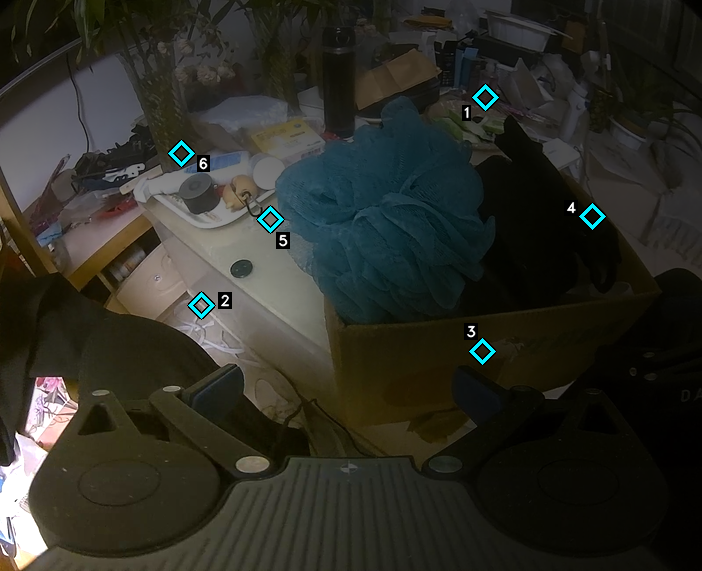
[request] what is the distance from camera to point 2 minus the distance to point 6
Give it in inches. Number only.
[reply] 15.1
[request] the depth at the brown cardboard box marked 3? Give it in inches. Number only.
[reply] 7.3
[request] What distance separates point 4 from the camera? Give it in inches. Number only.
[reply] 6.4
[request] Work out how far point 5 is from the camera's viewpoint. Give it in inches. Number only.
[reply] 18.5
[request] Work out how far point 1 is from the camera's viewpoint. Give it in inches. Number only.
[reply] 26.5
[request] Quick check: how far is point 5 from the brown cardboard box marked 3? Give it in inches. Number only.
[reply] 14.9
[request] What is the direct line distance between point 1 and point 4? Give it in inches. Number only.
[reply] 27.9
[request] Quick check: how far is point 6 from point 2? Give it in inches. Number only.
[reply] 19.6
